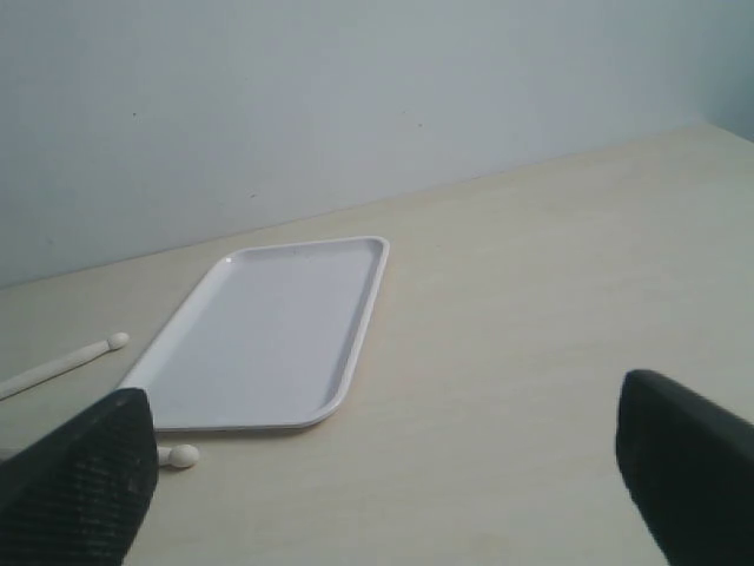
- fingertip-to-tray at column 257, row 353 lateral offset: Left: 9.6cm.
